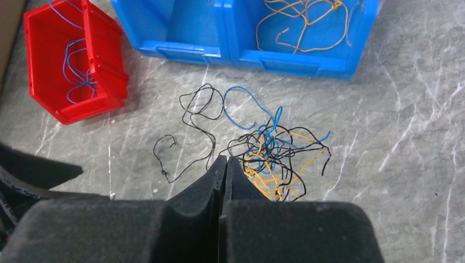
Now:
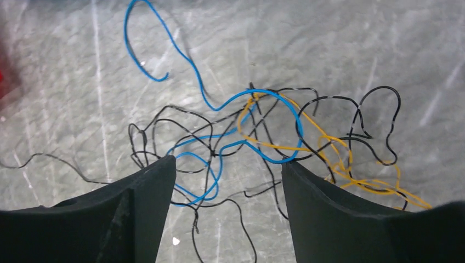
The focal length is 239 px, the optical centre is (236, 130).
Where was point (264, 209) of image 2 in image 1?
hidden
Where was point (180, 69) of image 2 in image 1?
[248, 115]
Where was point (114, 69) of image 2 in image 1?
[206, 106]
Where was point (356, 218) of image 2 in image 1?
on the gripper
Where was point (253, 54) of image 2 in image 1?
[292, 116]
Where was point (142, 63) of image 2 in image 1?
[225, 107]
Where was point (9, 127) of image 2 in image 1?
[114, 128]
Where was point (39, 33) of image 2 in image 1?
[165, 77]
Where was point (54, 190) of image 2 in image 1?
[127, 177]
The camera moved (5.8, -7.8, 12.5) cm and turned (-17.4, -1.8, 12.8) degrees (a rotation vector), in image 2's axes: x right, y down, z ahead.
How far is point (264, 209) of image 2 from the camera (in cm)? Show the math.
Same point in image 1: hidden, so can't triangulate
Depth ≈ 21.4 cm
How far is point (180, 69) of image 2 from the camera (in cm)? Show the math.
Same point in image 1: (248, 115)
Lens distortion: small
Without the rotation = (248, 115) rotated by (17.4, 1.8, -12.8) degrees = (244, 35)
Shift in x = 244 - 180 = 64 px
Pixels from centre = 244 - 236 = 8 px
Depth = (focal length * move right - pixels from centre * move ahead) / shift = (239 * 5.8 - 8 * 12.5) / 64 = (1386.2 - 100) / 64 = 1286.2 / 64 = 20.1 cm
